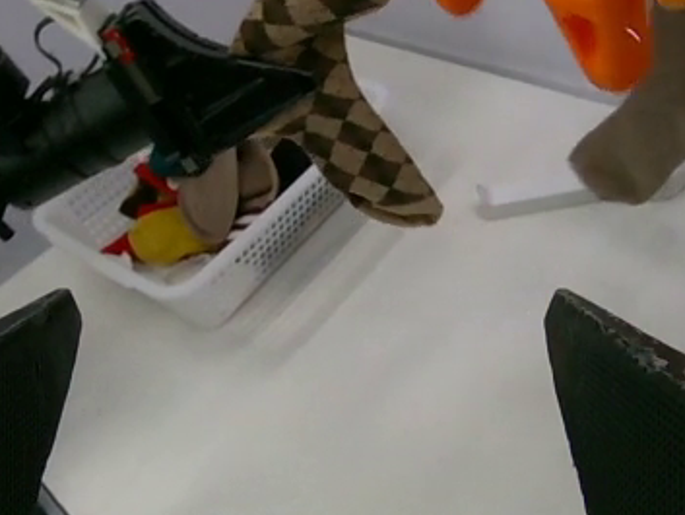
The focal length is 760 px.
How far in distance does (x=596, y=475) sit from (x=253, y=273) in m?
0.65

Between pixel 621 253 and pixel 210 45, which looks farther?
pixel 621 253

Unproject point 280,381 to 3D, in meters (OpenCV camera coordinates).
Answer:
(-0.058, 0.113, 0.712)

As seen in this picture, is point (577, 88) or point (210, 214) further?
point (577, 88)

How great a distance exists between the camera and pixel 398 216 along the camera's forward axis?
1.711 feet

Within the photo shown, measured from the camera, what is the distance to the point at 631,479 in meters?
0.11

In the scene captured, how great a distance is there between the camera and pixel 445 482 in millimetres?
608

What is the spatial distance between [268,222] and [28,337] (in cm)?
59.8

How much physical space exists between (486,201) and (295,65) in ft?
1.24

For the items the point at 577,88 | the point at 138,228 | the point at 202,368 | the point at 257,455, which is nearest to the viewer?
the point at 257,455

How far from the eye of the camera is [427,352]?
697 mm

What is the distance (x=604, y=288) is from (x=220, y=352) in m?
0.37

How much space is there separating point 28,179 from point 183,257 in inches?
14.20

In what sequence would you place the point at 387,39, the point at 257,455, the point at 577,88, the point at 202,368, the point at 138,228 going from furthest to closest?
the point at 387,39, the point at 577,88, the point at 138,228, the point at 202,368, the point at 257,455

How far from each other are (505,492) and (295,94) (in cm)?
34.1

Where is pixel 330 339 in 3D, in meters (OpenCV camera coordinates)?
(-0.012, 0.076, 0.733)

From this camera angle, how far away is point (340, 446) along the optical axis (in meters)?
0.65

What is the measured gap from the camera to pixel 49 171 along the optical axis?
454mm

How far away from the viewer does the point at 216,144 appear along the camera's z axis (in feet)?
1.51

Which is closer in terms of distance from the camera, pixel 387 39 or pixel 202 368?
pixel 202 368

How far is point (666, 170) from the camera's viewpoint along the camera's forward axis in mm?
614

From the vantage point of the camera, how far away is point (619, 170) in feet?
2.07

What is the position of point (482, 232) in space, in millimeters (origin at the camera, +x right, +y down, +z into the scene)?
(143, -27, 787)
